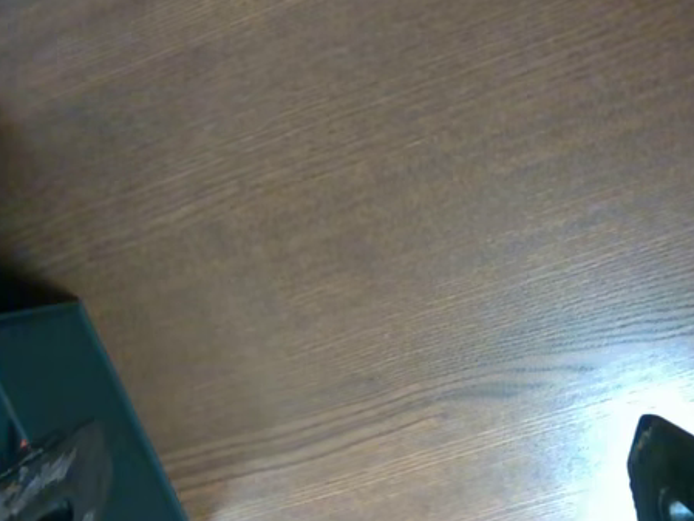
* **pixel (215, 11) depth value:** 31.4 cm.
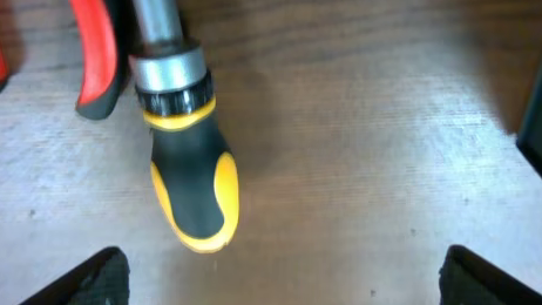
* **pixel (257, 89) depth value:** 14.2 cm.
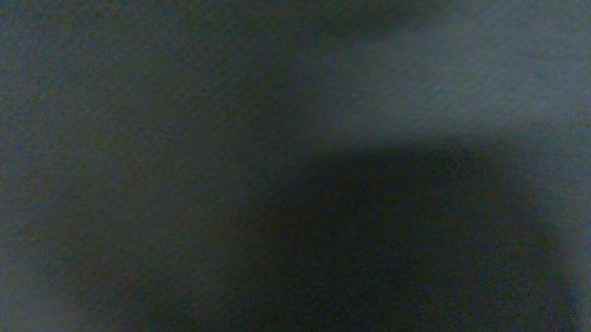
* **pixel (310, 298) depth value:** 7.9 cm.
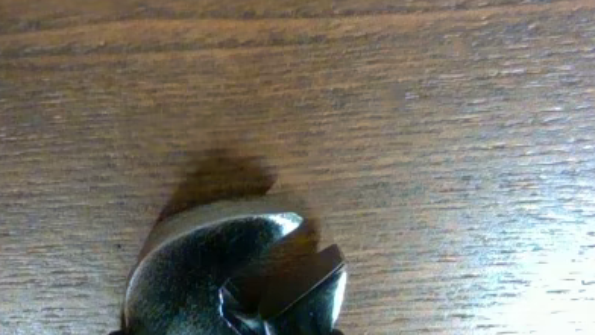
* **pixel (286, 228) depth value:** 8.6 cm.
